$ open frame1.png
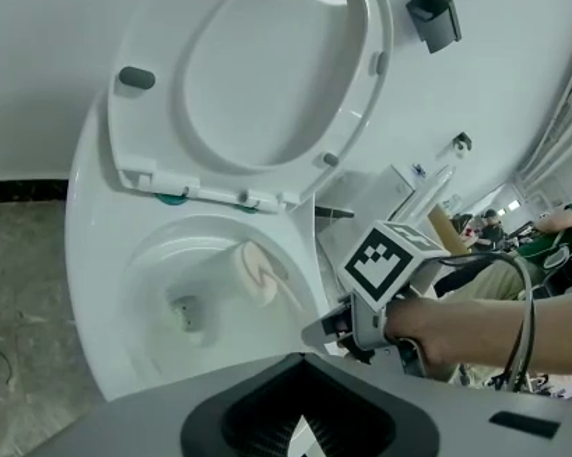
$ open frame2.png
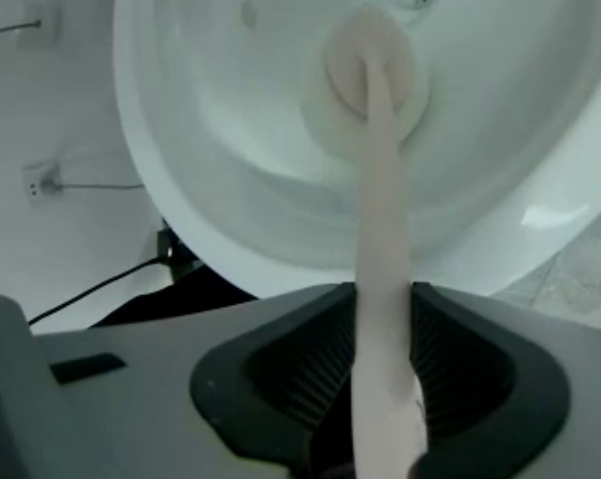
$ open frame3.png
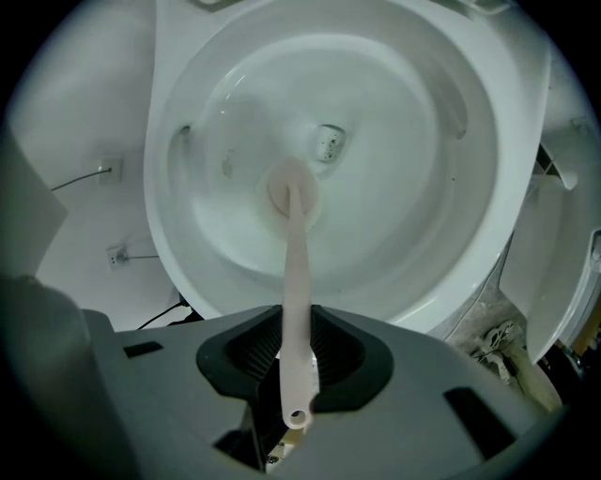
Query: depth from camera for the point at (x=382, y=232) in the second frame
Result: Estimated at 4.6 in.
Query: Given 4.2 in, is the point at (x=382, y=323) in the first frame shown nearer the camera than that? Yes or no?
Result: no
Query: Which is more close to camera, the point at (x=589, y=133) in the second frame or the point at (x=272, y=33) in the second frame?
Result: The point at (x=589, y=133) in the second frame is closest.
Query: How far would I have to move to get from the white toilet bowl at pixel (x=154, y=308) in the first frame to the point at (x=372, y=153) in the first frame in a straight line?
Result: Somewhere around 44.9 in.
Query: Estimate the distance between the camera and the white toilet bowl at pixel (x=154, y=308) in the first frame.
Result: Depth: 12.2 in.
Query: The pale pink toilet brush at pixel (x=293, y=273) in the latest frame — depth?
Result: That's 4.7 in.
